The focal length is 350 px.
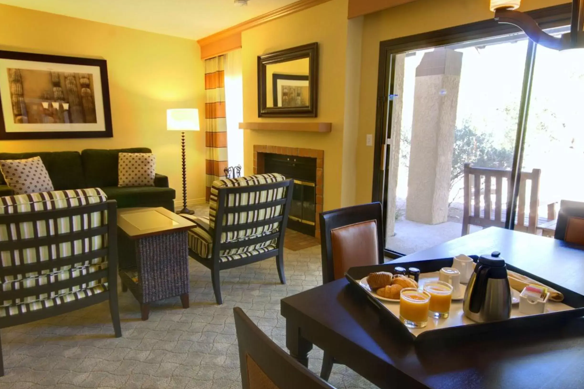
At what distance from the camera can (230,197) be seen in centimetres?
229

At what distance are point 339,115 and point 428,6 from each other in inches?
45.2

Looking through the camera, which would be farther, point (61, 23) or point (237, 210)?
point (61, 23)

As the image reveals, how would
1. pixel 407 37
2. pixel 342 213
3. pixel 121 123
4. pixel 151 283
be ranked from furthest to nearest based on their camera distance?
pixel 121 123 > pixel 407 37 > pixel 151 283 > pixel 342 213

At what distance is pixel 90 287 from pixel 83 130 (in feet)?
10.6

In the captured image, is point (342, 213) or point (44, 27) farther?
point (44, 27)

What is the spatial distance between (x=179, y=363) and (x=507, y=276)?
1616 mm

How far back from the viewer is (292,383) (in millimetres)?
550

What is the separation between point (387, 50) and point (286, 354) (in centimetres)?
324

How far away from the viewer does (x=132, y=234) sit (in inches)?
83.3

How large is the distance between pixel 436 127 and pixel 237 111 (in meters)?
2.87

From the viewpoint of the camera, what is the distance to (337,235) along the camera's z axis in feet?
4.98

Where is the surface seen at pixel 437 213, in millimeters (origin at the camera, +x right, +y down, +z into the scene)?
(1416, 187, 3527)

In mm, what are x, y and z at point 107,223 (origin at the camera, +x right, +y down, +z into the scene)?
(-1018, 160, 1835)

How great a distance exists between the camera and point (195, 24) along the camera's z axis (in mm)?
4421

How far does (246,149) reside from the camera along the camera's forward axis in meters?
4.81

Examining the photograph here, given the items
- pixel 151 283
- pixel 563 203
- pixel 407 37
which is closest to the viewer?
pixel 563 203

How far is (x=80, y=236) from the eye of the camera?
5.71 ft

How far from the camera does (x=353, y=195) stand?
370 cm

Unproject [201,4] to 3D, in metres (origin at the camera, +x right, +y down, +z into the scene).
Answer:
(-0.98, -2.06, 3.67)

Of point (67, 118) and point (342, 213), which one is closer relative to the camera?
point (342, 213)

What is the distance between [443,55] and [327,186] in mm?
1583

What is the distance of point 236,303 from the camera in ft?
8.25
